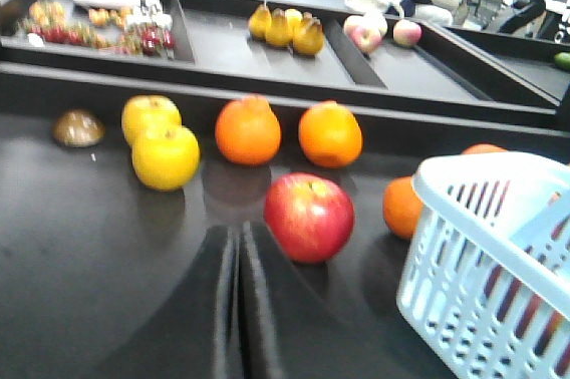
1. I'm about to grab the loose red apple. How wide is it? No need to be exact. Tell me briefly.
Close to 10 centimeters.
2. how far is it the basket to the loose red apple
No need to be exact. Tell me briefly.
Best guess: 17 centimeters.
3. Depth to the basket, please. No need to be exact. Tell me briefly.
Roughly 45 centimeters from the viewpoint.
4. Where along the depth axis is the loose red apple, counting from the camera? No need to be exact. Tell me briefly.
55 centimeters.
